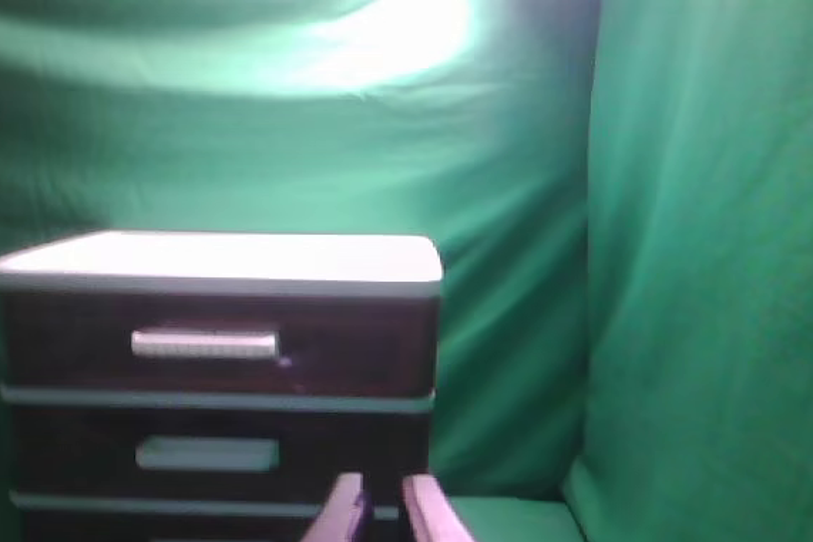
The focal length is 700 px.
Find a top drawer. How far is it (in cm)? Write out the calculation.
Position in the image: (295, 323)
Edges: (4, 309), (436, 318)
Size in the image = sqrt((436 - 4)^2 + (318 - 309)^2) = 432 px
Physical size ≈ 31.3 cm
Distance from the camera = focal length * physical size / size in the image = 700 * 31.3 / 432 = 50.7 cm
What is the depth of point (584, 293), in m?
0.68
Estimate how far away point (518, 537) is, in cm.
67.3
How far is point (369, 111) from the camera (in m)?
0.65
